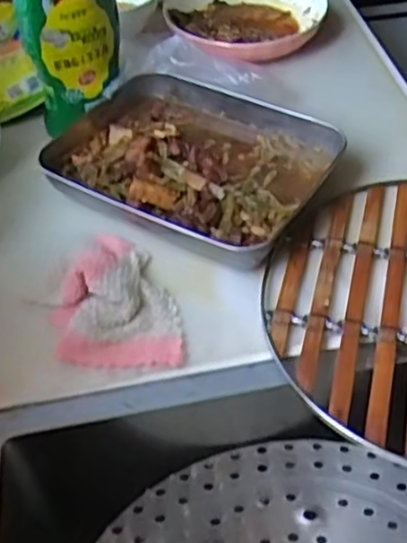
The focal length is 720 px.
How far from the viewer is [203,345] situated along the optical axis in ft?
1.921

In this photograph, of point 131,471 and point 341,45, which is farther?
point 341,45

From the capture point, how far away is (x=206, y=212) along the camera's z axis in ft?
2.120

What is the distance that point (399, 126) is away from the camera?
0.800 metres

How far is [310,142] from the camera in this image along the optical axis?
0.723 metres

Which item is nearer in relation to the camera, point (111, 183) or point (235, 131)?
point (111, 183)

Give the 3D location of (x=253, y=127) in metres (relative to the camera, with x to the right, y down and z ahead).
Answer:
(0.053, -0.152, 0.753)

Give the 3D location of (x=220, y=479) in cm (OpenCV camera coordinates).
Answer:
(1.4, 16.3, 58.5)

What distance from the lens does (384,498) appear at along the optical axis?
54.4 cm

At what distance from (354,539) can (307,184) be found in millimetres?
324

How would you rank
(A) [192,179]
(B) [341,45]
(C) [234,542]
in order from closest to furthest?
1. (C) [234,542]
2. (A) [192,179]
3. (B) [341,45]

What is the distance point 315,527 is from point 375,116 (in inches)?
18.47

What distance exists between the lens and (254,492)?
1.861 feet

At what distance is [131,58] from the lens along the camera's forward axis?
84.2cm

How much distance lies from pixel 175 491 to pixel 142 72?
454mm

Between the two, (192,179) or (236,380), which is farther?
(192,179)

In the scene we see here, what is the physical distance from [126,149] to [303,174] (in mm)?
178

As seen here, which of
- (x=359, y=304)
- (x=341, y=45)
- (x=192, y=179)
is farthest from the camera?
(x=341, y=45)

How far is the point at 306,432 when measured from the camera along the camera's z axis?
24.13 inches

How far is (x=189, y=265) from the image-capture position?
2.117ft

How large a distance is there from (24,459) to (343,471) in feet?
0.801

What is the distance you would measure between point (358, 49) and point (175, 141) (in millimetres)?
295

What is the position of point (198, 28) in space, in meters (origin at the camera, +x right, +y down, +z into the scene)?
(-0.007, -0.311, 0.902)
